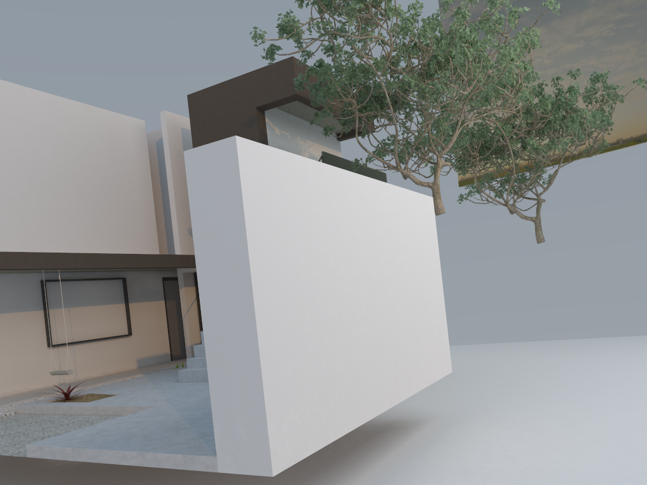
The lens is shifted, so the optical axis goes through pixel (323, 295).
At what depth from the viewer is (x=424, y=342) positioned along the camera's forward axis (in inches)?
263

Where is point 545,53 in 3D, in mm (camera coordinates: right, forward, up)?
(7666, 19255, 8352)

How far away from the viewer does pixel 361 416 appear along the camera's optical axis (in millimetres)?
5051

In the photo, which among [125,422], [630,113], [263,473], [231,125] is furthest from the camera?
[630,113]

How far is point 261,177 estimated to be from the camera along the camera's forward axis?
13.3 feet

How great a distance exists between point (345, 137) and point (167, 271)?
5.56 metres

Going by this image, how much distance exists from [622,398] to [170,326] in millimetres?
9776

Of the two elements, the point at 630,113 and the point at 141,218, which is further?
the point at 630,113

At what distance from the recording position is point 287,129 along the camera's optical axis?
12170 millimetres

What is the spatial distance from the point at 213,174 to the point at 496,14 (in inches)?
247

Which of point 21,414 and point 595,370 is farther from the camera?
point 595,370

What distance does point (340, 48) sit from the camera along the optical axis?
874cm

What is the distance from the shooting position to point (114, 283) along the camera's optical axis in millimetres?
12121

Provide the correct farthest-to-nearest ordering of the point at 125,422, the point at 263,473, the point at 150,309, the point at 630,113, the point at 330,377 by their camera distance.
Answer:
1. the point at 630,113
2. the point at 150,309
3. the point at 125,422
4. the point at 330,377
5. the point at 263,473

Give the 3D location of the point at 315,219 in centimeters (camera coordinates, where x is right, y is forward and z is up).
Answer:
(-7, 468, 64)

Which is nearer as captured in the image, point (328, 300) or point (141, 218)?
point (328, 300)

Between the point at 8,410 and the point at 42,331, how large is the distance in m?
2.61

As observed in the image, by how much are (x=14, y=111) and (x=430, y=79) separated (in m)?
7.71

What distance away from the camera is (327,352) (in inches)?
182

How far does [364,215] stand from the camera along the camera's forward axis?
5531 mm

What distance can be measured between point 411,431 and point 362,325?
2480 millimetres

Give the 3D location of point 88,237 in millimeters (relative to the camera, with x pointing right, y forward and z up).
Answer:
(-4914, 11678, 1203)

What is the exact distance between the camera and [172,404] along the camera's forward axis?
6634mm
